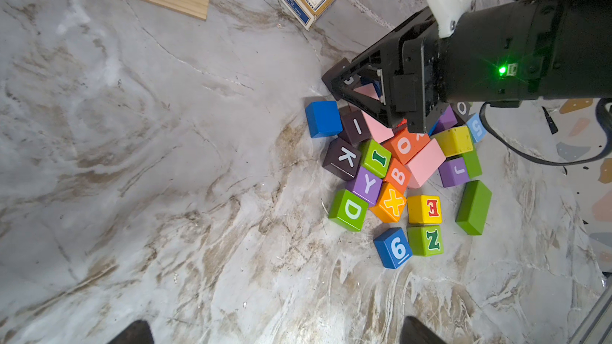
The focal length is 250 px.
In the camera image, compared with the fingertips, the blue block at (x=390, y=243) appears higher.
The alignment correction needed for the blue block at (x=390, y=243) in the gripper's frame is 0.11 m right and 0.07 m down.
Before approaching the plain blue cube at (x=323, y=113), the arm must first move 0.05 m right and 0.04 m up.
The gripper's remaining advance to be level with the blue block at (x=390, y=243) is 0.14 m.
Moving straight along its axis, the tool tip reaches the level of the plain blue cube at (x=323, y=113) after 0.18 m.
